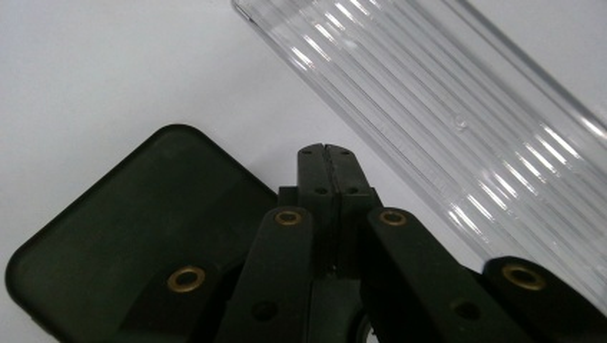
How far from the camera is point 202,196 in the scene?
0.112 meters

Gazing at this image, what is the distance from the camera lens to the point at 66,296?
3.70 inches

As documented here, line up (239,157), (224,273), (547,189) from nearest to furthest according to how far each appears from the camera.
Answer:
(224,273), (239,157), (547,189)

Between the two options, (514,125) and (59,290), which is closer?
(59,290)

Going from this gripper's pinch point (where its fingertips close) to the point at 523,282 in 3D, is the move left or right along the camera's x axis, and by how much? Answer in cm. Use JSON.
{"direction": "right", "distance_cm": 3.1}

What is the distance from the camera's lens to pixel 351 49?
16.2 centimetres

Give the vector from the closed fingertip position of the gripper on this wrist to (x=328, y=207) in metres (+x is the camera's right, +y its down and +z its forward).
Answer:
(-0.003, 0.008, -0.030)

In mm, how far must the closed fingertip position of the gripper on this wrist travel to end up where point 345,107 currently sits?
52

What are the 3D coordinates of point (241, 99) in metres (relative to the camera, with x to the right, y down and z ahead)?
(-0.028, -0.033, 0.141)

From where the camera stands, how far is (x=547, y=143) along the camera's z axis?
6.64 inches

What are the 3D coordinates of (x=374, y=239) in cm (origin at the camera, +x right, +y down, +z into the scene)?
(1.6, 1.5, 7.0)

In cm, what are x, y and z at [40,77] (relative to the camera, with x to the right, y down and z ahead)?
(-10.7, -3.8, 12.5)

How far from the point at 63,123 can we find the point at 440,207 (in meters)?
0.163

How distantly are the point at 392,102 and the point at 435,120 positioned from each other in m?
0.024

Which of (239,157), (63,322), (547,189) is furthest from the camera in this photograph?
(547,189)

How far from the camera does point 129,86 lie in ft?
0.432

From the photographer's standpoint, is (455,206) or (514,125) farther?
(514,125)

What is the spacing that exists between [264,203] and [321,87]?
0.067 metres

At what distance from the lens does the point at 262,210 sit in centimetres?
11.6

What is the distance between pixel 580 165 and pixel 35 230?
0.253m

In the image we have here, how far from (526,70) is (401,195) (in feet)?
0.401

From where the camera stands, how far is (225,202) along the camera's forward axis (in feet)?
0.372

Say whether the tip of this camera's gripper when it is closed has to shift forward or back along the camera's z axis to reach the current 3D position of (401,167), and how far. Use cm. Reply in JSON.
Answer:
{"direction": "forward", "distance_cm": 3.4}

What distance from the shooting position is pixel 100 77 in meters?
0.130

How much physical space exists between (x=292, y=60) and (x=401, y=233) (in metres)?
0.111

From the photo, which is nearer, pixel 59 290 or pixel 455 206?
pixel 59 290

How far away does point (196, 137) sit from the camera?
0.393 feet
